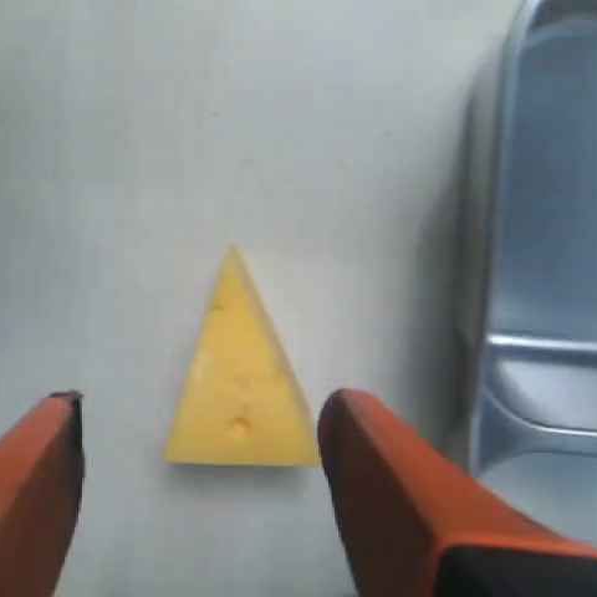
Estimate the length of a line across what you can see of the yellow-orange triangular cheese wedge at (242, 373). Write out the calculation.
Actual span ≈ 6.6 cm
Edges: (241, 466), (245, 264)
Apparent span = sqrt((245 - 241)^2 + (466 - 264)^2) = 202 px
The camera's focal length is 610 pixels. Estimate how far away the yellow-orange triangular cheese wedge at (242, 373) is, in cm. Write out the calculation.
Depth = focal length * actual span / apparent span = 610 * 6.6 / 202 = 19.9 cm
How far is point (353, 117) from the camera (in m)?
0.201
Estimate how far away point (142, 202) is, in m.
0.214
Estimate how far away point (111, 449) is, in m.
0.231
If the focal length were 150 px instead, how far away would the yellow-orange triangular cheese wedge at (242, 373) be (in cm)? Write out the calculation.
Depth = focal length * actual span / apparent span = 150 * 6.6 / 202 = 4.9 cm
